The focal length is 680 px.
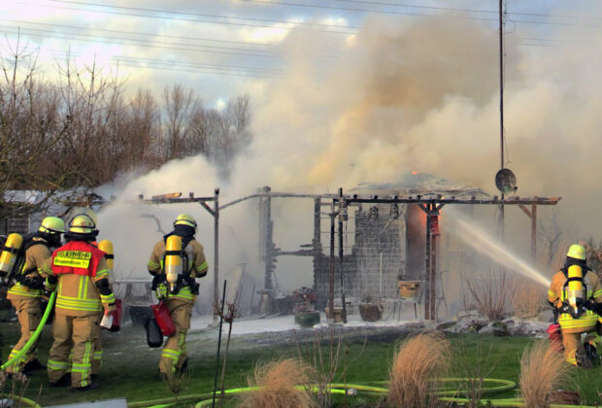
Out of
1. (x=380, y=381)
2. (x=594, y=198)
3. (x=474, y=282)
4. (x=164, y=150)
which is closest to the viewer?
(x=380, y=381)

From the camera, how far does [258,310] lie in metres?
17.0

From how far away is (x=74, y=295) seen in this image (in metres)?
7.64

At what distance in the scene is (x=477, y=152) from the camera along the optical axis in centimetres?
2638

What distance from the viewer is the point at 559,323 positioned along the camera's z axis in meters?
8.88

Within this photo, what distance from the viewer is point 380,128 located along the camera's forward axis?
28828mm

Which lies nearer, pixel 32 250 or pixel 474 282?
pixel 32 250

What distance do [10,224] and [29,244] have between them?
493 inches

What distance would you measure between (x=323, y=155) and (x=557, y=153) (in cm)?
916

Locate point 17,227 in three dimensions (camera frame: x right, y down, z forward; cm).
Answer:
(-840, 71, 2009)

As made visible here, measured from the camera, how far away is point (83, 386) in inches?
297

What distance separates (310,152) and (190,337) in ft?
50.2

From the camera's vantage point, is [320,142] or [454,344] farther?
[320,142]

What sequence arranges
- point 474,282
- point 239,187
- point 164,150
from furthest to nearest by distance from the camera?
point 164,150, point 239,187, point 474,282

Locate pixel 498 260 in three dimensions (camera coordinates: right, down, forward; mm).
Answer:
(5639, 1621, 19328)

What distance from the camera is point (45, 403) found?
277 inches

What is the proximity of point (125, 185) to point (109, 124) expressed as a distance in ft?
46.2

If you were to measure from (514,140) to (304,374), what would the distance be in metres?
23.1

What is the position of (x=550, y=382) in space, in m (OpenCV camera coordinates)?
(2.19, 1.57, 5.95)

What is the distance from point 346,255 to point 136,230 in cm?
564

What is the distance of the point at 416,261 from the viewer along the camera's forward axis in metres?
19.9

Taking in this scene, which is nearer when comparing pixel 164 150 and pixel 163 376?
pixel 163 376

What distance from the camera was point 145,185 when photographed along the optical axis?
19.6 m
